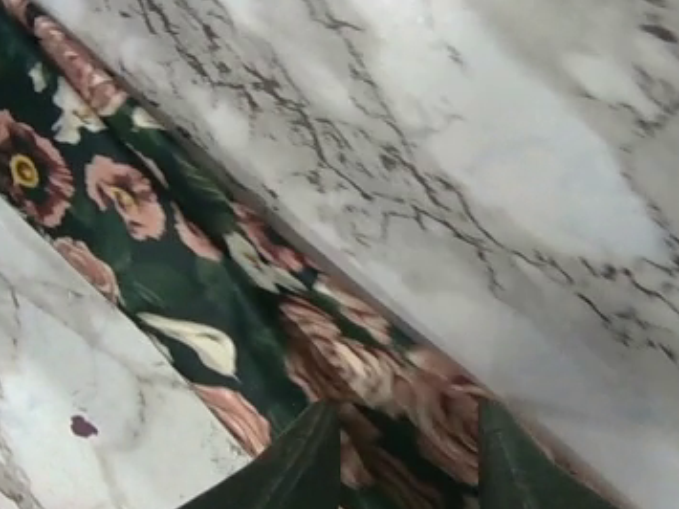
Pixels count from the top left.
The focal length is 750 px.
distance camera to the spot at (454, 442) = 0.158 meters
camera depth of the spot at (678, 465) = 0.137 meters
the spot at (345, 362) depth value = 0.161 meters
